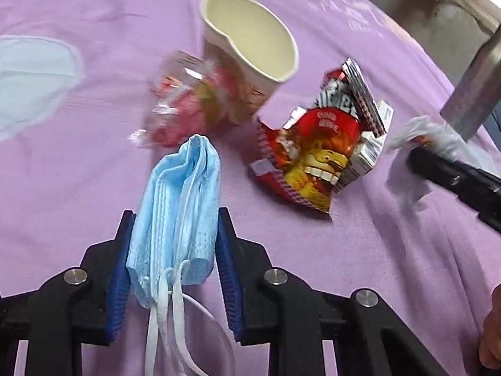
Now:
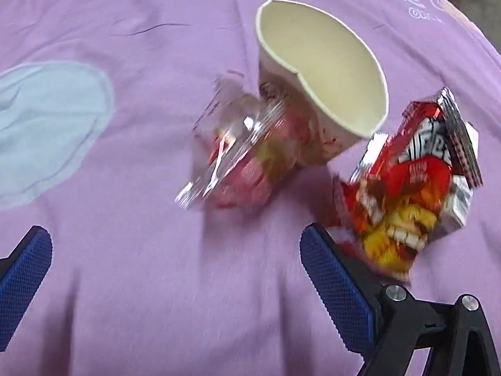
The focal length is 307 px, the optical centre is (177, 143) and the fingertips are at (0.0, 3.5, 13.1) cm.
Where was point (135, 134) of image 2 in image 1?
[99, 92]
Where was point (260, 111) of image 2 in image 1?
[200, 67]
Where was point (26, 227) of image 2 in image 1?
[3, 157]
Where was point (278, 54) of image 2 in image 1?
[215, 25]
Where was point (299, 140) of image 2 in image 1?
[230, 91]
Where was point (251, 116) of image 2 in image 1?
[193, 69]
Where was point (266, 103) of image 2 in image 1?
[205, 62]
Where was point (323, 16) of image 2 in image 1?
[257, 7]
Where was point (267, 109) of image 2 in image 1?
[205, 64]
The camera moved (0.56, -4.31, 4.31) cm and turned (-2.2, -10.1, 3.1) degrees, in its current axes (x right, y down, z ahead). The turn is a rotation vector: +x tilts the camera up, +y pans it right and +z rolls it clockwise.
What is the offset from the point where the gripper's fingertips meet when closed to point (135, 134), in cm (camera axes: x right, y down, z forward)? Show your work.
Match in image 1: (99, 92)
Lens distortion: small
Without the rotation = (99, 92) rotated by (2.2, 10.1, -3.1) degrees = (151, 84)
Parallax in y = 84 - 134 = -50 px
Pixels from centre = 84 - 143 = -59 px
Depth = (focal length · move down - pixels from centre · move ahead) / parallax = (307 · (-4.31) - (-59) · 4.31) / (-50) = (-1323.17 - (-254.29)) / (-50) = -1068.88 / (-50) = 21.4 cm
Right of the camera = (x - centre x) · depth / focal length = (135 - 177) · 21.4 / 307 = -2.9 cm
Down from the camera = (y - centre y) · depth / focal length = (134 - 143) · 21.4 / 307 = -0.6 cm
Offset = (right, down, depth) - fingertips = (-2.9, -0.6, 21.4) - (0.0, 3.5, 13.1) = (-2.9, -4.1, 8.3) cm
Between the fingers? no
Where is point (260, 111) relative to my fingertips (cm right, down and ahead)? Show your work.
Match in image 1: (200, 67)
Lens distortion: small
Without the rotation = (200, 67) rotated by (2.2, 10.1, -3.1) degrees = (252, 49)
Parallax in y = 49 - 111 = -62 px
Pixels from centre = 49 - 143 = -94 px
Depth = (focal length · move down - pixels from centre · move ahead) / parallax = (307 · (-4.31) - (-94) · 4.31) / (-62) = (-1323.17 - (-405.14)) / (-62) = -918.03 / (-62) = 14.8 cm
Right of the camera = (x - centre x) · depth / focal length = (260 - 177) · 14.8 / 307 = 4.0 cm
Down from the camera = (y - centre y) · depth / focal length = (111 - 143) · 14.8 / 307 = -1.5 cm
Offset = (right, down, depth) - fingertips = (4.0, -1.5, 14.8) - (0.0, 3.5, 13.1) = (4.0, -5.0, 1.7) cm
Between the fingers? no
